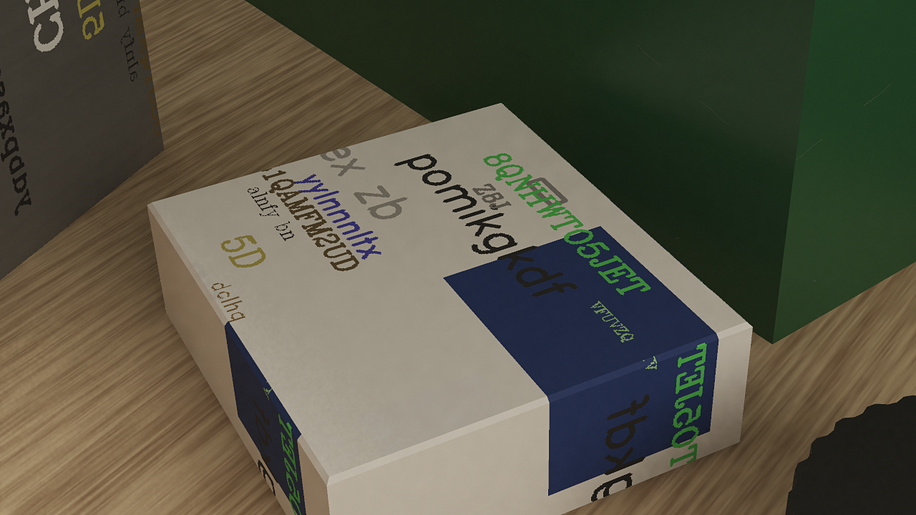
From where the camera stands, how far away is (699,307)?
0.804 feet

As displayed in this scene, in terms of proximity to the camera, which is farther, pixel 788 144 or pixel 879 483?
pixel 788 144

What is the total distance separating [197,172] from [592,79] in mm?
96

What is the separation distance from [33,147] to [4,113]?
0.48 inches

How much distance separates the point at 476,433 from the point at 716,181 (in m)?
0.079

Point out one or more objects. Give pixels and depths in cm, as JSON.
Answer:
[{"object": "box", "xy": [446, 327], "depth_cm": 24.3}]

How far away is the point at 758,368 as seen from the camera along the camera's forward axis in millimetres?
274

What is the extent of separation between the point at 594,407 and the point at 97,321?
0.359ft

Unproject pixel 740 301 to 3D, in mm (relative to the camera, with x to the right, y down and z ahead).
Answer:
(54, 8, 282)

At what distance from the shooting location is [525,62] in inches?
12.20

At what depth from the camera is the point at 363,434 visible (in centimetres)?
22.2

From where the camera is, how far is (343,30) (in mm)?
368

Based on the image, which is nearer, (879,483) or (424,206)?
(879,483)

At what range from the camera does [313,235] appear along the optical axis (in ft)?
0.870

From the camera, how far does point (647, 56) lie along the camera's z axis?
27.7cm

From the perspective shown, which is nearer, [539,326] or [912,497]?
[912,497]

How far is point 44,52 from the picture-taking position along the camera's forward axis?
29.6 cm

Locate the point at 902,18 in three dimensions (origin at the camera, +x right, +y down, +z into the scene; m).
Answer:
(0.077, -0.041, 0.256)
